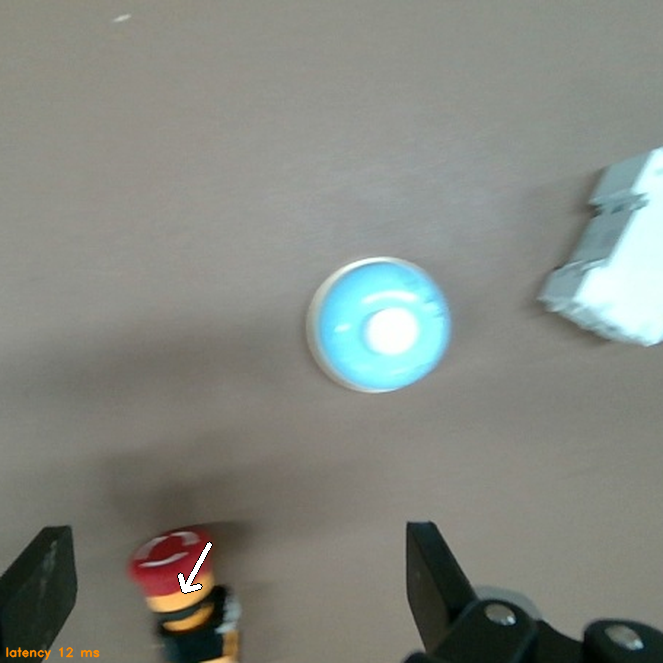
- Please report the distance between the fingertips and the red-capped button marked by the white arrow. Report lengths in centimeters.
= 11.4
